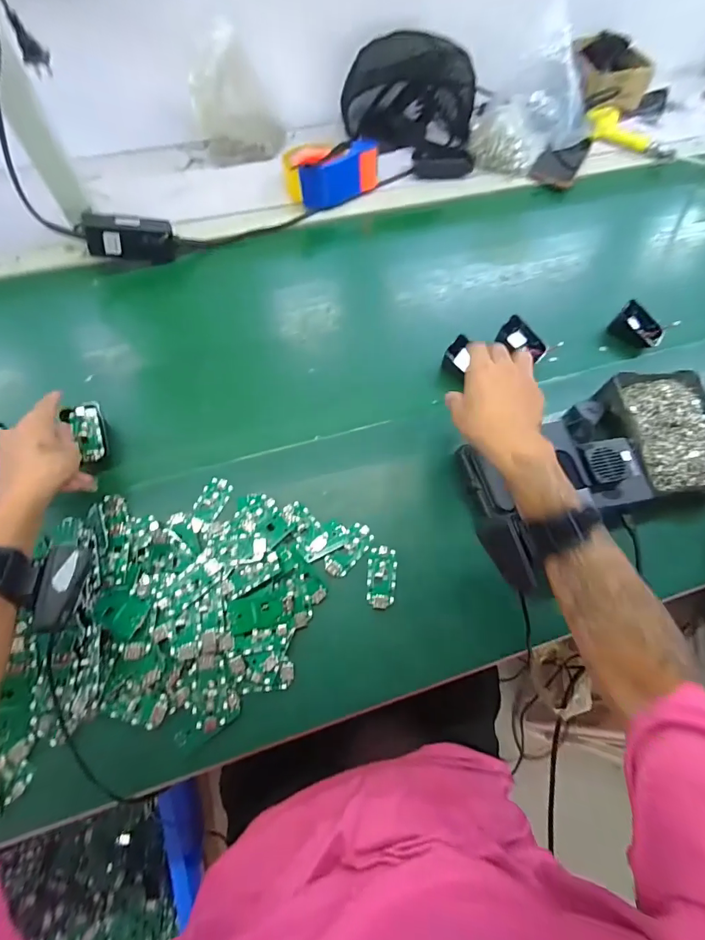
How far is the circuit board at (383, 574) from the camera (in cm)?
45.1
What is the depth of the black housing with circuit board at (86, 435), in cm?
48.5
